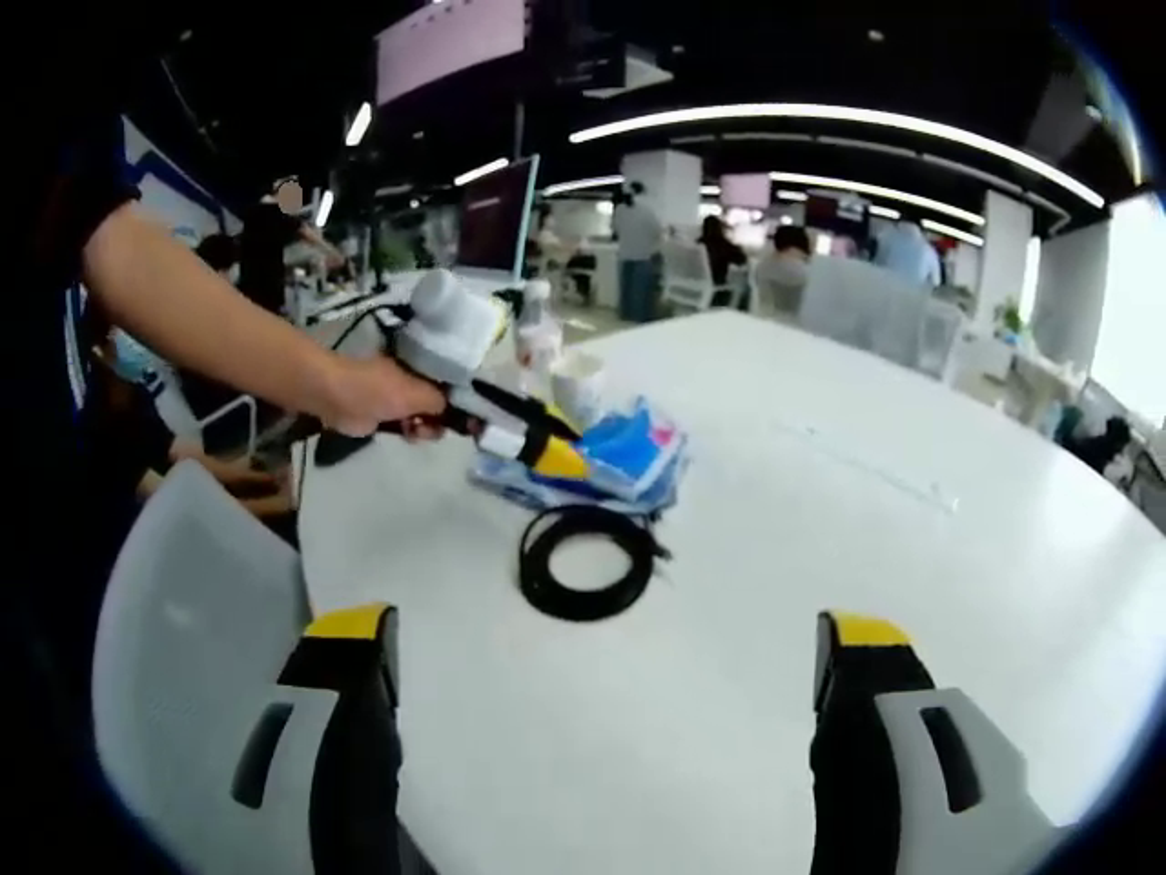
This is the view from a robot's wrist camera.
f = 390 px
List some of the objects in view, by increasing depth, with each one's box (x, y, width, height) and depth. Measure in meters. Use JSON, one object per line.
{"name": "black coiled cable", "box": [519, 505, 151, 117], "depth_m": 0.323}
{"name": "blue plastic package", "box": [470, 397, 219, 117], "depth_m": 0.380}
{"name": "white paper cup", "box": [550, 350, 55, 80], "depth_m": 0.437}
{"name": "clear plastic bottle", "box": [516, 279, 47, 120], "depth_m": 0.475}
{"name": "computer monitor", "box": [455, 155, 84, 126], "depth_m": 0.644}
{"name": "white chair", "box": [798, 255, 131, 113], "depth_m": 0.982}
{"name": "white chair", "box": [749, 257, 54, 64], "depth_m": 2.117}
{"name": "computer monitor", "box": [805, 191, 64, 51], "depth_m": 2.441}
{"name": "computer monitor", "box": [720, 173, 51, 37], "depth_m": 2.760}
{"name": "white chair", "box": [725, 262, 31, 50], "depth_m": 2.839}
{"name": "white chair", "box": [661, 241, 75, 71], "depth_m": 2.890}

